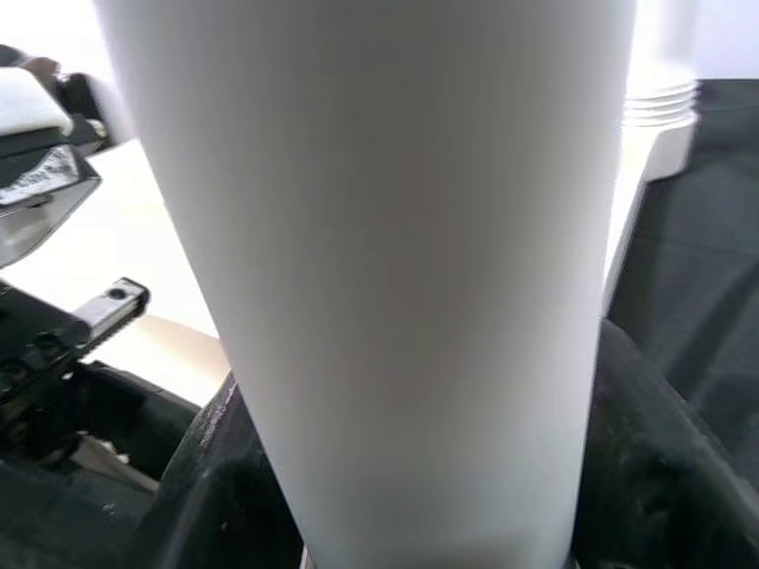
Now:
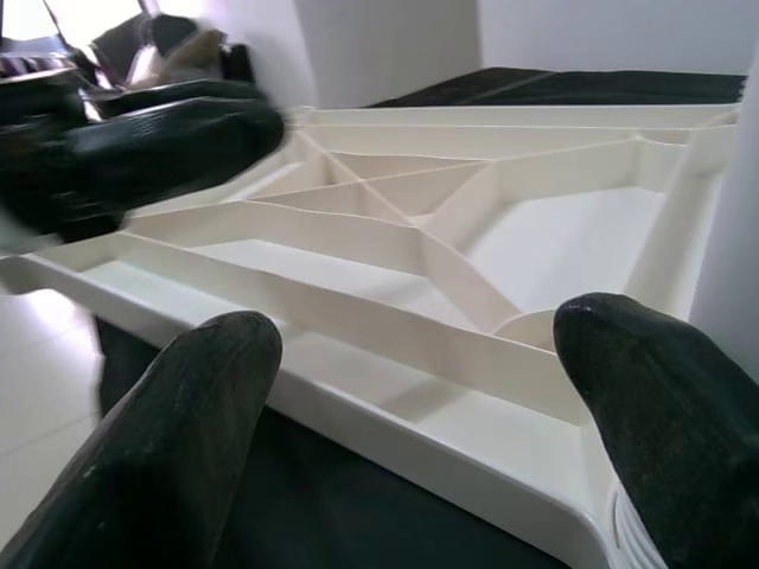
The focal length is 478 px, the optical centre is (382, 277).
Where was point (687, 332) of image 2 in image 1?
on the gripper
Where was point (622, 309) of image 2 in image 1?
on the gripper
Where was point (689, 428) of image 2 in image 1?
on the gripper
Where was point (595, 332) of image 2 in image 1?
on the gripper
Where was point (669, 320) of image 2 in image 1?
on the gripper
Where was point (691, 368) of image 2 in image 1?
on the gripper
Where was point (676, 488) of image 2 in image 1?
on the gripper
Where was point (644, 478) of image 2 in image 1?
on the gripper
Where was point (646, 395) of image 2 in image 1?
on the gripper
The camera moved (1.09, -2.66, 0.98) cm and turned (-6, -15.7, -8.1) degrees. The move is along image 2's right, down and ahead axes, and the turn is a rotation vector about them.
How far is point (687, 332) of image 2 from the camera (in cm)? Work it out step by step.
Same point in image 1: it moves with the camera, so can't triangulate
Depth by eye ≈ 7.3 cm
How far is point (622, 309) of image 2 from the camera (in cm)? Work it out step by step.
Same point in image 1: it moves with the camera, so can't triangulate
Depth by eye ≈ 8.4 cm
